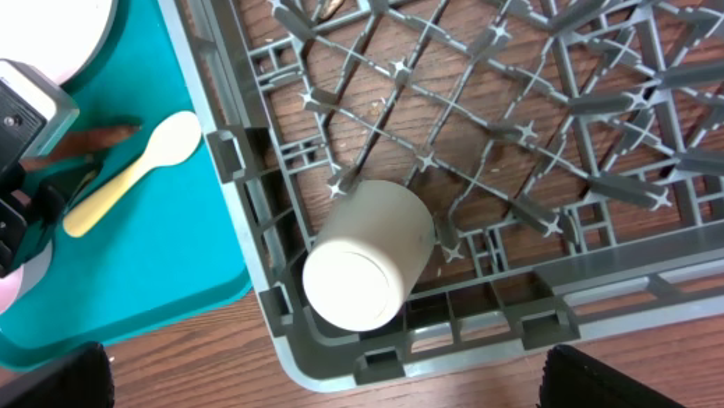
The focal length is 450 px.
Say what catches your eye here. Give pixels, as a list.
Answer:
- small white cup (364,253)

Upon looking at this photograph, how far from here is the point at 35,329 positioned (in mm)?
396

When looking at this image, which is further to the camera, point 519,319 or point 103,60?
point 103,60

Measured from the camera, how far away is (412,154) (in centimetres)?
33.4

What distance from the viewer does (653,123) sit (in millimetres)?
305

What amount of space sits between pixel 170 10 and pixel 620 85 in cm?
27.9

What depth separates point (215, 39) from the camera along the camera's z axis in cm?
27.6

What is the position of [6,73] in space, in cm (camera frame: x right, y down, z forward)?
(-18.2, -6.7, 21.6)

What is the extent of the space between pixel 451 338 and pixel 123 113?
0.298 metres

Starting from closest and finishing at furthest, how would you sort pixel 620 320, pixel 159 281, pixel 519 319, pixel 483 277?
pixel 620 320 < pixel 519 319 < pixel 483 277 < pixel 159 281

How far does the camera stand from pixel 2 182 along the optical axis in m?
0.238

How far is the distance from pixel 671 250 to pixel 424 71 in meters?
0.190

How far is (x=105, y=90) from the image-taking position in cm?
34.7

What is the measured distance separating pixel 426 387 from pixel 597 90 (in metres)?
0.252

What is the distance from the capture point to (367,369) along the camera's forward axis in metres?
0.273

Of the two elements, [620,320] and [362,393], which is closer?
[620,320]

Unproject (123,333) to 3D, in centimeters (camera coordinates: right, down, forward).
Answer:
(-20.3, 11.0, 36.9)

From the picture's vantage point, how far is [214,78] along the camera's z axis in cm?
27.8
